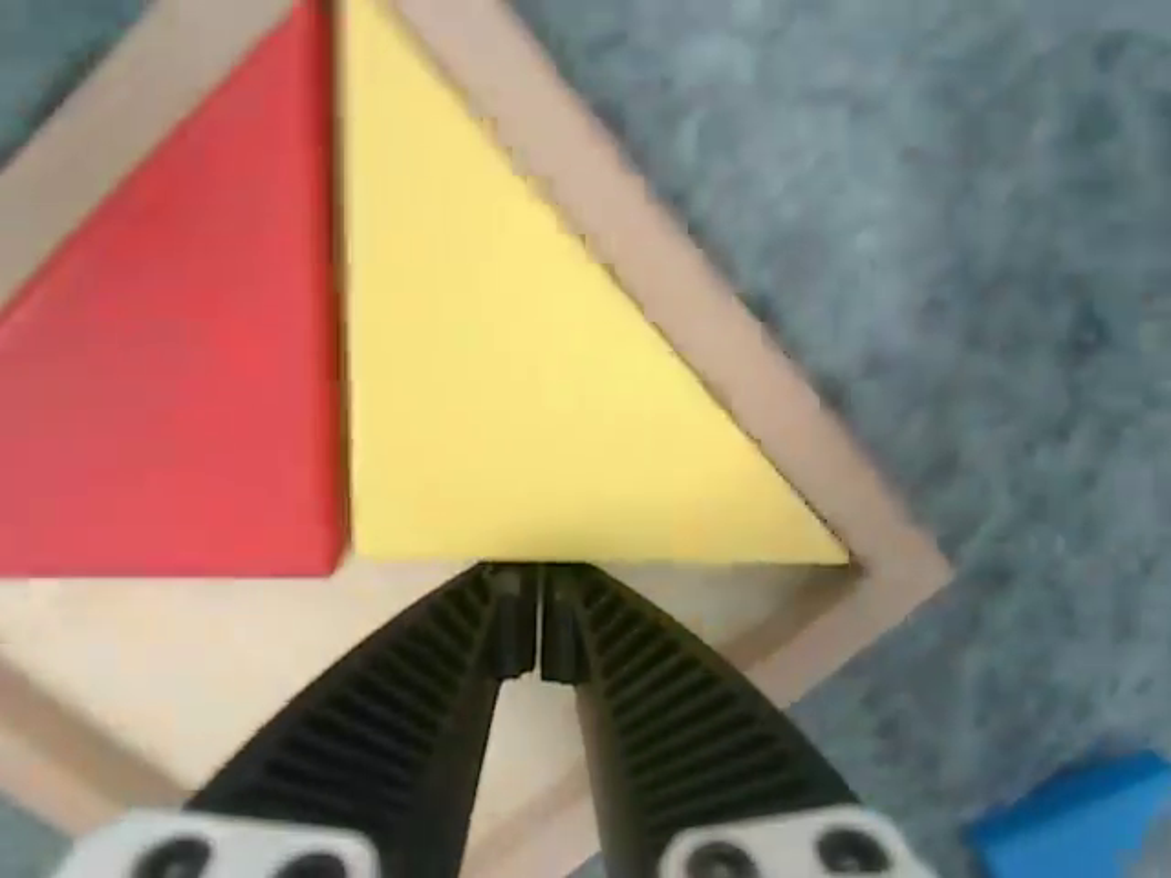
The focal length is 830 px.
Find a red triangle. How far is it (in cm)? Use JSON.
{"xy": [172, 406], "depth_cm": 10.2}
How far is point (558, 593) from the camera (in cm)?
11.0
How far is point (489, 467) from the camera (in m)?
0.108
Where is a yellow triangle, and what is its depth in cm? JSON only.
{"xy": [535, 425], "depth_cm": 10.7}
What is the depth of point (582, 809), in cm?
13.0
